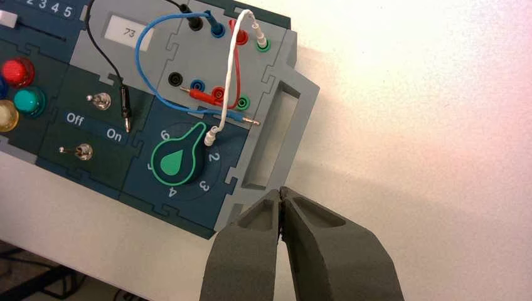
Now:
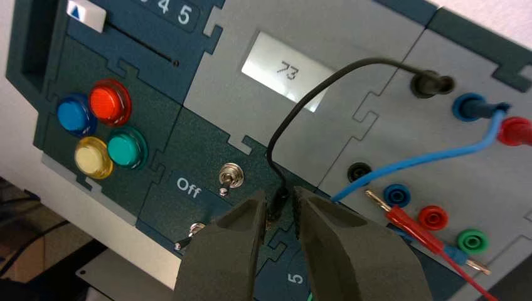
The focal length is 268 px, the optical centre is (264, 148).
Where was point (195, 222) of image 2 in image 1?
[81, 144]
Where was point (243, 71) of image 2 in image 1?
[104, 37]
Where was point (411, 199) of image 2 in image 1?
[205, 86]
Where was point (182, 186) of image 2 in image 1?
[70, 119]
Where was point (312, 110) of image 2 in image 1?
[145, 50]
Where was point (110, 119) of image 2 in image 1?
[17, 82]
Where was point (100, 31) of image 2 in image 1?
[12, 27]
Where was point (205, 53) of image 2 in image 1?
[81, 30]
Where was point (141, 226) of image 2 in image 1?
[42, 162]
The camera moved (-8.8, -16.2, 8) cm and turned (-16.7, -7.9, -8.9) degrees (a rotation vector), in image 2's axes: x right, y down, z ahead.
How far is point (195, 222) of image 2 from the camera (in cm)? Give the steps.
In image 1: (81, 144)
Lens distortion: small
Without the rotation = (81, 144) rotated by (16.7, 7.9, 8.9) degrees = (130, 41)
Parallax in y = 41 − 222 = -181 px
Pixels from centre = 41 − 148 = -107 px
Depth = (focal length × move down − pixels from centre × move ahead) / parallax = (268 × (-16.2) − (-107) × 8) / (-181) = (-4341.6 − (-856)) / (-181) = -3485.6 / (-181) = 19.3 cm
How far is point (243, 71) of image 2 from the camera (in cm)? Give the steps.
In image 1: (104, 37)
Lens distortion: small
Without the rotation = (104, 37) rotated by (16.7, 7.9, 8.9) degrees = (152, -83)
Parallax in y = -83 − 71 = -154 px
Pixels from centre = -83 − 148 = -231 px
Depth = (focal length × move down − pixels from centre × move ahead) / parallax = (268 × (-16.2) − (-231) × 8) / (-154) = (-4341.6 − (-1848)) / (-154) = -2493.6 / (-154) = 16.2 cm
